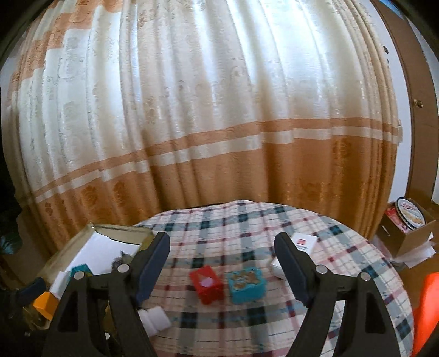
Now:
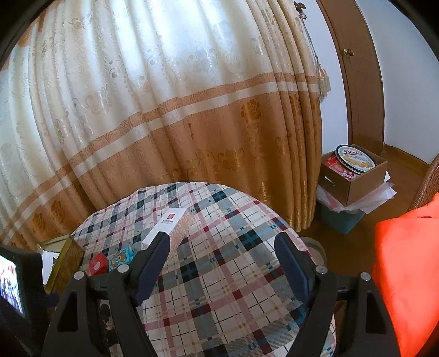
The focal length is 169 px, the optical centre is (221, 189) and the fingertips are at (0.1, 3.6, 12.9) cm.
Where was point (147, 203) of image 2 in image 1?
[253, 219]
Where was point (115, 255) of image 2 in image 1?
[237, 274]
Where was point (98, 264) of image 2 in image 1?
[209, 280]
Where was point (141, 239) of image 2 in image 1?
[257, 258]
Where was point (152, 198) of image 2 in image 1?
[258, 214]
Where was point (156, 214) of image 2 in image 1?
[269, 233]
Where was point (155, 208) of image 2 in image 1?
[267, 227]
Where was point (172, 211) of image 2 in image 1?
[301, 237]
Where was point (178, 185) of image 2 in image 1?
[287, 208]
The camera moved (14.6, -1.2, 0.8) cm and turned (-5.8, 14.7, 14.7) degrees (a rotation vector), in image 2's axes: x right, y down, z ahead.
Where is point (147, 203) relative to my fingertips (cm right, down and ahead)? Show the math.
In image 1: (253, 219)
Lens distortion: too large to triangulate
Depth by eye ≈ 33.7 cm
Right of the camera ≈ -15.9 cm
Down from the camera ≈ 3.1 cm
Offset = (right, down, depth) − fingertips = (-15.9, 3.1, 33.7) − (0.1, 3.6, 12.9) = (-16.0, -0.5, 20.8) cm
Is that point where the fingertips would close? no
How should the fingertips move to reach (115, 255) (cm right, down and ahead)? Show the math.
In image 1: (237, 274)
Lens distortion: too large to triangulate
Depth by eye ≈ 19.0 cm
Right of the camera ≈ -15.0 cm
Down from the camera ≈ 9.4 cm
Offset = (right, down, depth) − fingertips = (-15.0, 9.4, 19.0) − (0.1, 3.6, 12.9) = (-15.1, 5.8, 6.1) cm
Is that point where the fingertips would close? no
